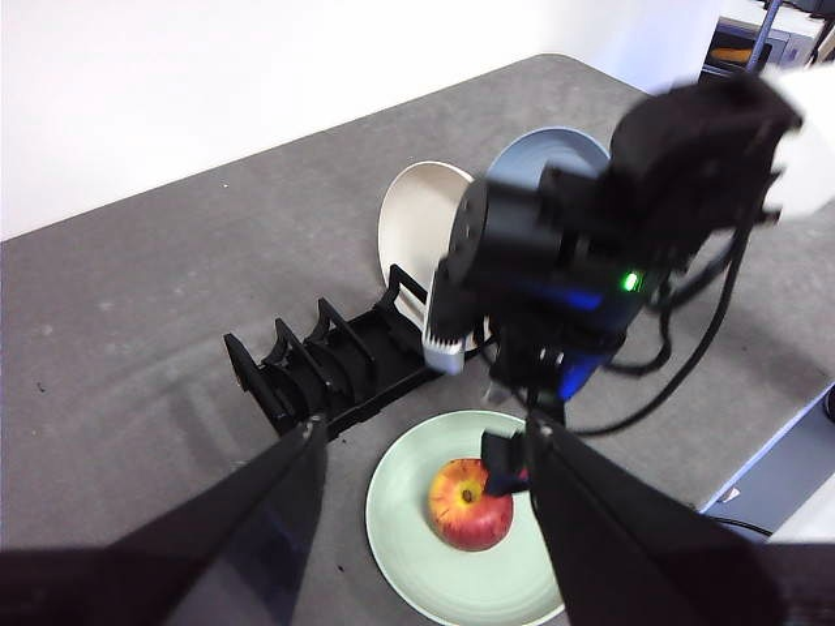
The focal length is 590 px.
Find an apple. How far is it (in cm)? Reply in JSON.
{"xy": [471, 521], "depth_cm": 47.1}
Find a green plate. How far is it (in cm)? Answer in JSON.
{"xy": [502, 586], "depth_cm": 48.7}
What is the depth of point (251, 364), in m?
0.555
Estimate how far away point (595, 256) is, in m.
0.309
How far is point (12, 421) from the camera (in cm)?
59.5
